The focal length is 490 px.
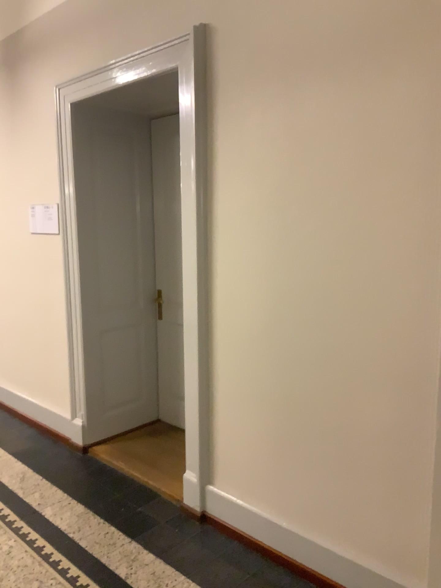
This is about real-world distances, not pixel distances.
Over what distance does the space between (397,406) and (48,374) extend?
2809 millimetres

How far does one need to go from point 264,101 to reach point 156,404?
99.5 inches

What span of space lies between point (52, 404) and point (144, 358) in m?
0.80

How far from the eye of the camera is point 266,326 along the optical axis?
2.29m

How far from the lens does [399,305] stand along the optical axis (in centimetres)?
184

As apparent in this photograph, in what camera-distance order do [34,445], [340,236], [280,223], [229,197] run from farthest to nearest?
[34,445] → [229,197] → [280,223] → [340,236]

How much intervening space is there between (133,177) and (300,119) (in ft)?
5.82

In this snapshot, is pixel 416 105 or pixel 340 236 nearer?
pixel 416 105

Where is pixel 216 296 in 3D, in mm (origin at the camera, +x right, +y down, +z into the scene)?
(-18, 44, 2475)

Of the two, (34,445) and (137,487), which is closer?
(137,487)

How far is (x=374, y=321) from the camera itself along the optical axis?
1913mm

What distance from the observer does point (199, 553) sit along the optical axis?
92.4 inches

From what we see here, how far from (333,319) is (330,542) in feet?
3.19

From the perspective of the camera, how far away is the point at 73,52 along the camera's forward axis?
316 cm

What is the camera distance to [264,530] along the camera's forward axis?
2342 millimetres

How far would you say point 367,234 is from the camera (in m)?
1.90

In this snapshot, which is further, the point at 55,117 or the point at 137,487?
the point at 55,117

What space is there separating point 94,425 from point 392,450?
2244 mm

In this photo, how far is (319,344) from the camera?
6.88ft

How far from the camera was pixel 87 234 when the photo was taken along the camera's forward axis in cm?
332

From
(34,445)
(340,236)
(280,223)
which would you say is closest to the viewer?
(340,236)

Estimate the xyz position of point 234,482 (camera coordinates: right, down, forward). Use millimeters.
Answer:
(75, 994, 2512)

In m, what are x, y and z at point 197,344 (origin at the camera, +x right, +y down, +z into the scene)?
(-0.11, 0.29, 2.54)
